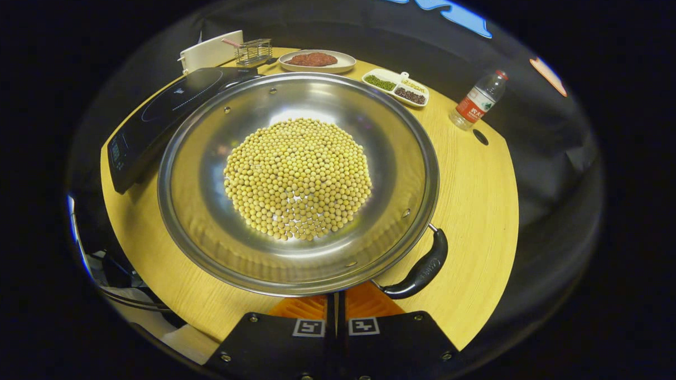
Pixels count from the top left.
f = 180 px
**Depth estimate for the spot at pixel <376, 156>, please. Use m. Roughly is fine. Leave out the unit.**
0.19

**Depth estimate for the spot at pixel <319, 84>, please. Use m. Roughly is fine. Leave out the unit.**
0.19

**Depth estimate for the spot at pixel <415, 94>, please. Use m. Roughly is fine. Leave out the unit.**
0.34

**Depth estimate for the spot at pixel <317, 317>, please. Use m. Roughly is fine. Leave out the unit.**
0.07

